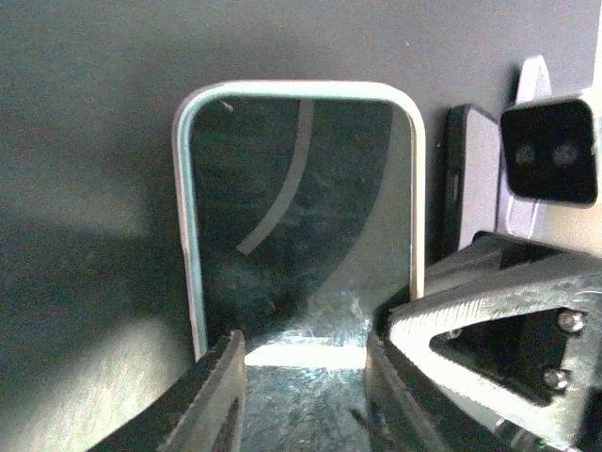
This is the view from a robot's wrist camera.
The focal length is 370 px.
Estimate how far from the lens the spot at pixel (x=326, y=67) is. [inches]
Around 5.8 in
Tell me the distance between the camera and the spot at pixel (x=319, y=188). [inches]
Around 4.2 in
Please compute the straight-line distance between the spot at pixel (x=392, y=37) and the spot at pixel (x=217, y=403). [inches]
Around 7.0 in
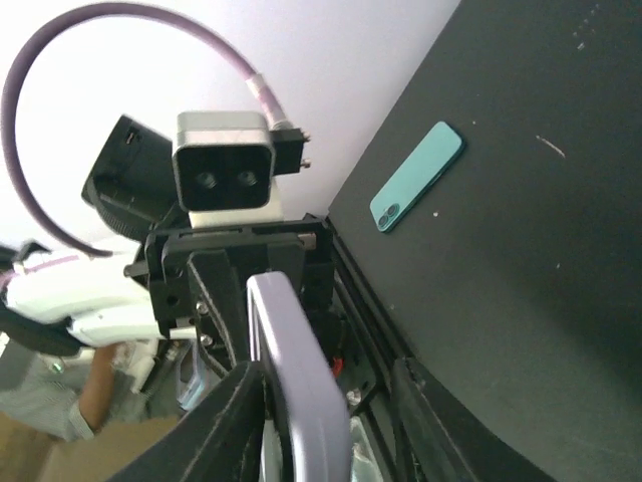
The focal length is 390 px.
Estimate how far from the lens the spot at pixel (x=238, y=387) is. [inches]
Around 3.0 in
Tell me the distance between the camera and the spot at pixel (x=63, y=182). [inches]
Around 24.3 in
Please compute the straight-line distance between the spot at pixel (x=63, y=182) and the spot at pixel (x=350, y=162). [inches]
Around 18.7 in
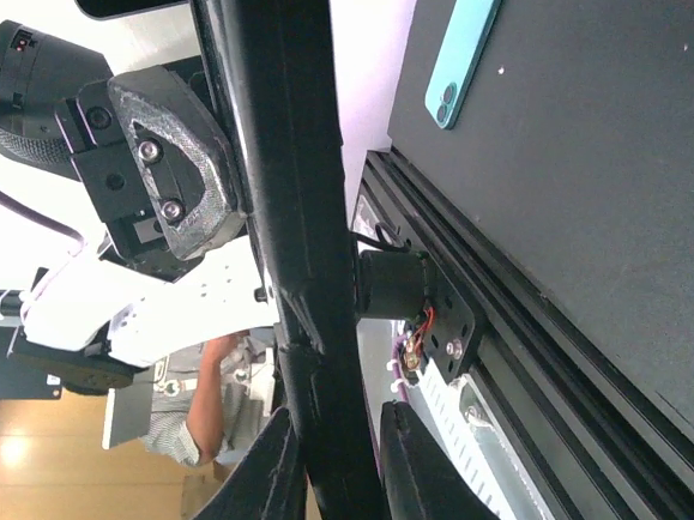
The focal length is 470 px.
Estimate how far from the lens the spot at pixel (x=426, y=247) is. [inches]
Around 17.4 in
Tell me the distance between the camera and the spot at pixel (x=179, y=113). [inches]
Around 4.8 in
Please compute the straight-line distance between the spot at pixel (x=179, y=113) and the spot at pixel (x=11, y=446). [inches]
Around 160.5 in
